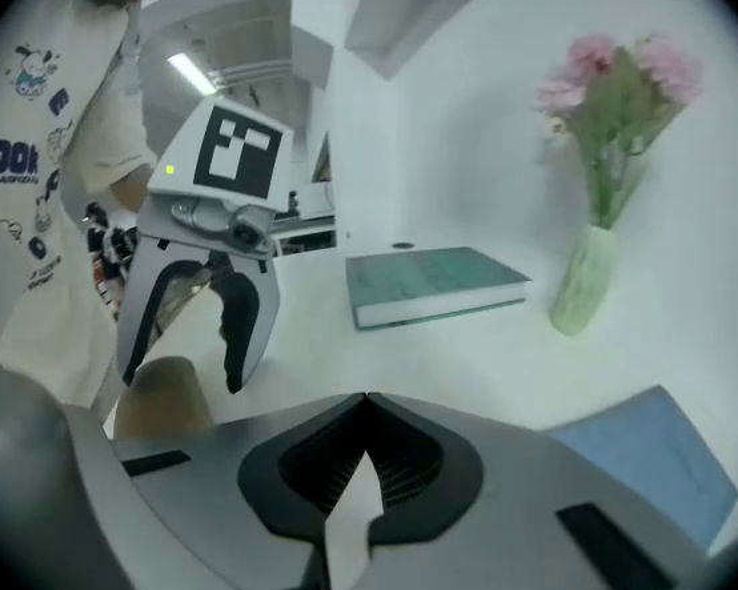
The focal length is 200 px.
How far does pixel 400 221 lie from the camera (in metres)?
0.71

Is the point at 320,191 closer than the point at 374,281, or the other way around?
the point at 374,281

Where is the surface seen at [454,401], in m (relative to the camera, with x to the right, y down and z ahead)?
(0.067, 0.084, 0.141)

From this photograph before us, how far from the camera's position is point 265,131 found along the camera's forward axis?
4.35 inches

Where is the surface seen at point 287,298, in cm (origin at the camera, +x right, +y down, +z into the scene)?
(-13.0, 0.6, 30.9)

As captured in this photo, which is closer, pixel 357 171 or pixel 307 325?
pixel 307 325

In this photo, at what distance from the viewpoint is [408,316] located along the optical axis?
0.23 meters

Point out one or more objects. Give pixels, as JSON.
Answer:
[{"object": "case", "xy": [163, 401]}]

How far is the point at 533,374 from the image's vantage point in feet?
0.47

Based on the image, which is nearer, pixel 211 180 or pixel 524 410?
pixel 211 180

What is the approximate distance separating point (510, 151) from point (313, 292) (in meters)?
0.39

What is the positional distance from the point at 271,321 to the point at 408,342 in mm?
135

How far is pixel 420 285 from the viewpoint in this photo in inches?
9.32

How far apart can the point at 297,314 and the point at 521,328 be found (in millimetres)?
284

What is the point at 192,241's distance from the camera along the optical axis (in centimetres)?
10.5

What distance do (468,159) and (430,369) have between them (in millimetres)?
396

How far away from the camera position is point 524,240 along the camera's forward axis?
0.27 m

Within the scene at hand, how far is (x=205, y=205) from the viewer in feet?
0.34
